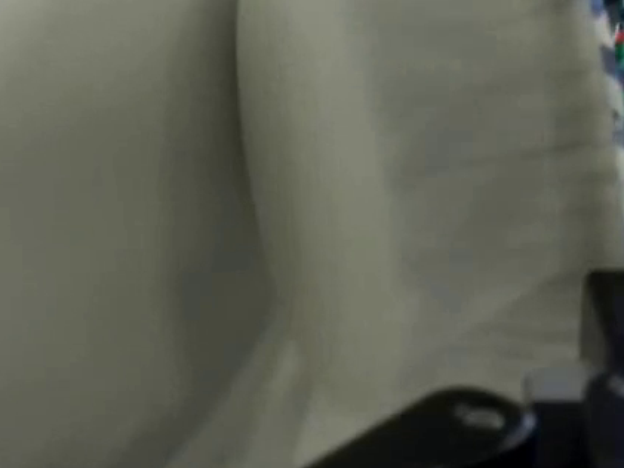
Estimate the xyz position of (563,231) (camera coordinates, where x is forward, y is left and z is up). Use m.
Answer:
(0.181, -0.043, 0.000)

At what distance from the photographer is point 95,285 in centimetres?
23.3

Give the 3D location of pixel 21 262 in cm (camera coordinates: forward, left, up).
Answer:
(21.6, 5.5, -0.6)

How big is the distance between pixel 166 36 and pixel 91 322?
0.207 feet

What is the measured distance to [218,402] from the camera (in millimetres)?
277

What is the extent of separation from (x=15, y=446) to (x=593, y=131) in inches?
5.07

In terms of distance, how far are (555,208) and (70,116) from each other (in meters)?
0.10

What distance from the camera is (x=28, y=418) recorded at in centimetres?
22.4

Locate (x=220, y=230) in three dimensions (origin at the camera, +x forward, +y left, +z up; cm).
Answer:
(26.6, 2.2, 0.1)

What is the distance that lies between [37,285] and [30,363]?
16mm

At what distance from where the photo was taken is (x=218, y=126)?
258 millimetres

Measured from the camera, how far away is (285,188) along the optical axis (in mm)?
225

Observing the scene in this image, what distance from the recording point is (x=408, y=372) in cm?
20.3

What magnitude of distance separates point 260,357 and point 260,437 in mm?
22

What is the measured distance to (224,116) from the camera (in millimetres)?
260

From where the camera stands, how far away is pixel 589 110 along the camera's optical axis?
174mm

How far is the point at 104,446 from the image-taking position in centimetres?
24.5
